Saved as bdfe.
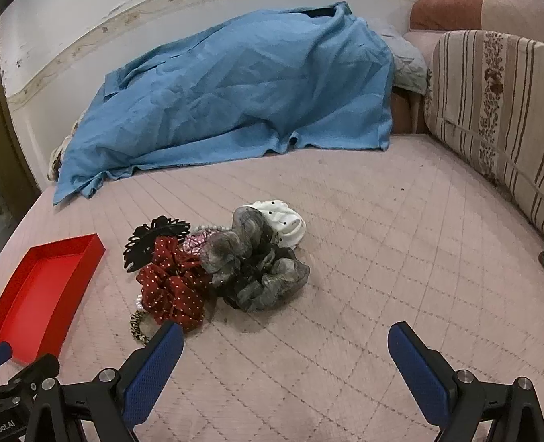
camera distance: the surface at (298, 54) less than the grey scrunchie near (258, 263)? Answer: No
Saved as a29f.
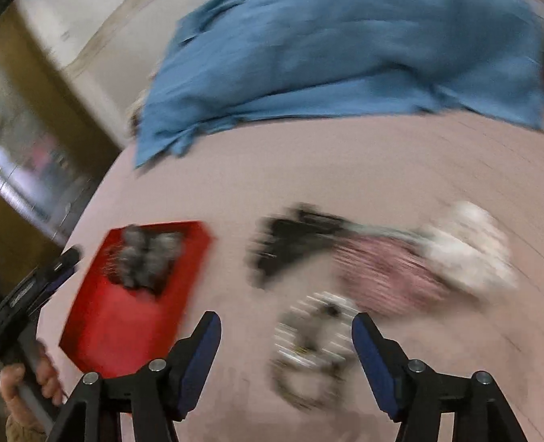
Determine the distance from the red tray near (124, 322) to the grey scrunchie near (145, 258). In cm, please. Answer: Approximately 10.5 centimetres
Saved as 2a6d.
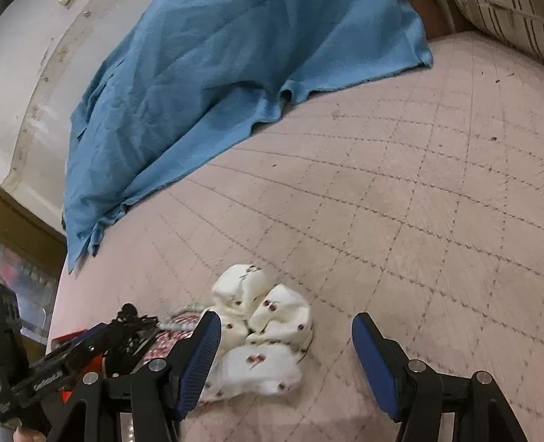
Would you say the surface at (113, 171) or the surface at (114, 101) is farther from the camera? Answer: The surface at (113, 171)
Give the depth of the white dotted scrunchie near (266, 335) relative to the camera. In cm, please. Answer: Approximately 12.1 centimetres
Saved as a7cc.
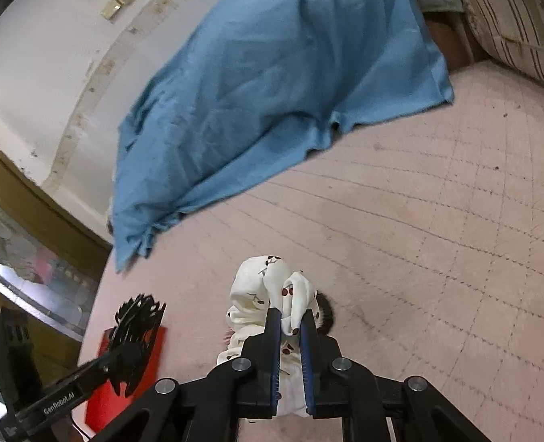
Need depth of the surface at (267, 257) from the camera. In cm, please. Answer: Approximately 13.7 centimetres
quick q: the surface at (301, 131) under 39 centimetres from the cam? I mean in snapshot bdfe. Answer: No
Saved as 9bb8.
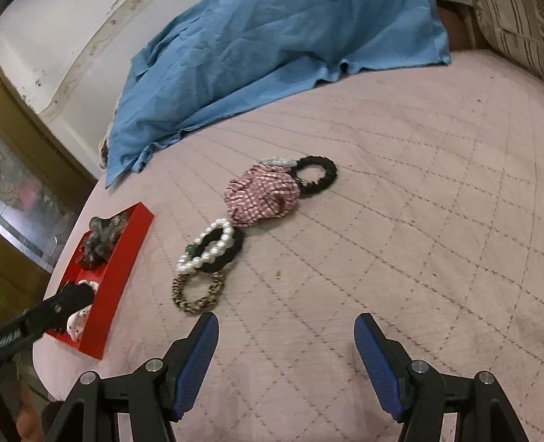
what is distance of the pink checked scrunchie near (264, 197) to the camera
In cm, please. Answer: Approximately 21.6 centimetres
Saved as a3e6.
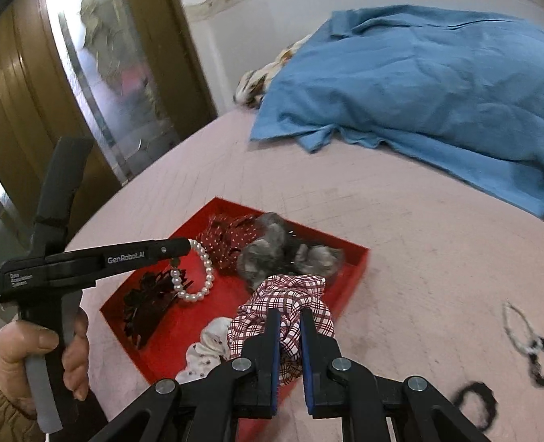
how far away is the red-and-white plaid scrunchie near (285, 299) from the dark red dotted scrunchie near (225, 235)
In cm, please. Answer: Approximately 18.7 centimetres
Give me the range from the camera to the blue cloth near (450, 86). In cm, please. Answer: Approximately 30.5 centimetres
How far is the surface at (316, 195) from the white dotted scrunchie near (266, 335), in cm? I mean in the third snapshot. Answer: Approximately 12.0 centimetres
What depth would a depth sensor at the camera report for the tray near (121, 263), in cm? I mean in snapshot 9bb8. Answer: Approximately 28.7 centimetres
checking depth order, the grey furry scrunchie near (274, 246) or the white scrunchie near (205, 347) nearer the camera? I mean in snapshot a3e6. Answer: The white scrunchie
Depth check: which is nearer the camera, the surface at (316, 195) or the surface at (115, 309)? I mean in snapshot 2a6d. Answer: The surface at (316, 195)
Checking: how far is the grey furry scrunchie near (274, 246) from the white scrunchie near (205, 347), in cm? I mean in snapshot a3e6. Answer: Approximately 11.8 centimetres
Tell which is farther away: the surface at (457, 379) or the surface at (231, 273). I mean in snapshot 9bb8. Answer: The surface at (231, 273)
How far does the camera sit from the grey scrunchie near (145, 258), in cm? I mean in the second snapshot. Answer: Approximately 26.6 centimetres
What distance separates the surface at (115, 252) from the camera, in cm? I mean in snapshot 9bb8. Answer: Approximately 28.1 centimetres
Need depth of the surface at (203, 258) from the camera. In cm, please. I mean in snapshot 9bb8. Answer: Approximately 21.3 centimetres
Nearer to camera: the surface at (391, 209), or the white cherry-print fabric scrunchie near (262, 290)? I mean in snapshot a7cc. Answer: The white cherry-print fabric scrunchie near (262, 290)
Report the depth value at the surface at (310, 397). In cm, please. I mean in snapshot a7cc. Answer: Approximately 5.8 centimetres
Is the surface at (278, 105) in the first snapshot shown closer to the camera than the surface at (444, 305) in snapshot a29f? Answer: No
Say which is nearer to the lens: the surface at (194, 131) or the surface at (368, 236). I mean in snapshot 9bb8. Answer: The surface at (368, 236)
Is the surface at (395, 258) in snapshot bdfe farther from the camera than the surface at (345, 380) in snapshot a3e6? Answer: Yes
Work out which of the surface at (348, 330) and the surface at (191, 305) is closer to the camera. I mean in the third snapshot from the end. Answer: The surface at (348, 330)
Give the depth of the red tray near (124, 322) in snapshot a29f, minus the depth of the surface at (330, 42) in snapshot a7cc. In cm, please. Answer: -6.1 centimetres
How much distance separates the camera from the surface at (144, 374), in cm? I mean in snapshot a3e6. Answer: Approximately 18.0 centimetres
